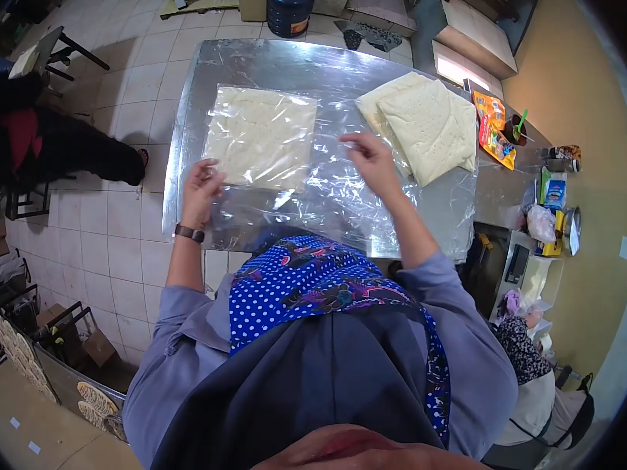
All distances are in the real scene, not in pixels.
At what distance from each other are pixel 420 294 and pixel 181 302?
0.415m

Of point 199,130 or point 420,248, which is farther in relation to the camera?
point 199,130

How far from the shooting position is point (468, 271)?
1312 millimetres

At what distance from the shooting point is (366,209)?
0.597 meters

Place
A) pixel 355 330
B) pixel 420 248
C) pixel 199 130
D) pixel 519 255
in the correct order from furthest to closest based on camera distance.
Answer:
pixel 519 255, pixel 199 130, pixel 420 248, pixel 355 330

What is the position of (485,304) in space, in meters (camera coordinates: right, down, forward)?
(1.317, 0.524, 1.421)

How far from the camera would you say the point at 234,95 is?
493 mm

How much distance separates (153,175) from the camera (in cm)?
118.7

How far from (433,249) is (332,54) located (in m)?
0.569

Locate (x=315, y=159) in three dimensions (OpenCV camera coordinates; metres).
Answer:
(0.006, -0.184, 0.566)

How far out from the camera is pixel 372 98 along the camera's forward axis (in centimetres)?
55.9

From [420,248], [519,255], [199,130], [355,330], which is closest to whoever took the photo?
[355,330]

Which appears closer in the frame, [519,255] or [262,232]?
[262,232]

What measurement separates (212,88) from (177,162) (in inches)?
8.39

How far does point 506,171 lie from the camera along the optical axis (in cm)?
76.0

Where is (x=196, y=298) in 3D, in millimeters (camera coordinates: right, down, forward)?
(-206, 114, 379)

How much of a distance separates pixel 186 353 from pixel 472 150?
81.1 centimetres

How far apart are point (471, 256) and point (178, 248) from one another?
1521 millimetres

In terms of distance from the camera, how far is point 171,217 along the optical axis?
549 millimetres

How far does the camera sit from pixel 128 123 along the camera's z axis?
1095mm

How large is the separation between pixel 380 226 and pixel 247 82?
1.678ft

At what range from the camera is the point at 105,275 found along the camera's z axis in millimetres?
1191

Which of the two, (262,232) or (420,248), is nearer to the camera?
(420,248)
